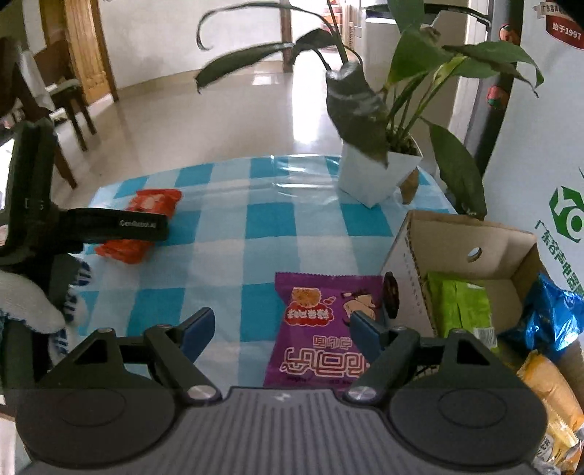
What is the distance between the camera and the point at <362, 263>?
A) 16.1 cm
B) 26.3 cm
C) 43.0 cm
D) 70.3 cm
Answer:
B
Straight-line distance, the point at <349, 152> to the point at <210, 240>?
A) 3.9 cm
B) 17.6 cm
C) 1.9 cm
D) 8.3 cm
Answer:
B
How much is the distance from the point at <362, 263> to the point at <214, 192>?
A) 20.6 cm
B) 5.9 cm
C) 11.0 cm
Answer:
A
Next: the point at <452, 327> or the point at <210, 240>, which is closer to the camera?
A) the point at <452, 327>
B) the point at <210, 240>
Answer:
A
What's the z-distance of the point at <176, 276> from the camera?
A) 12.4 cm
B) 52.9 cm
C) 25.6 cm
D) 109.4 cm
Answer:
C
